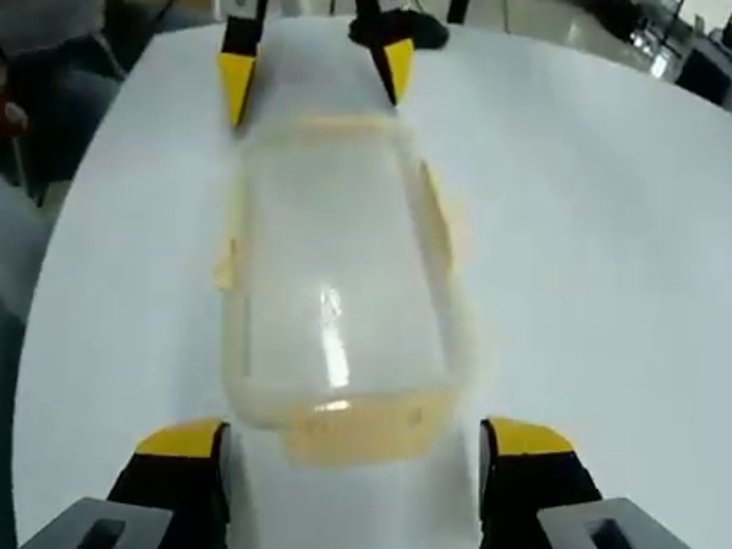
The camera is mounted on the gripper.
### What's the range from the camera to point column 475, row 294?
Close to 186 millimeters.

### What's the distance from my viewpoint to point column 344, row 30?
About 328 millimeters.

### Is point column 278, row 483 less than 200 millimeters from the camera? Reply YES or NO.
YES

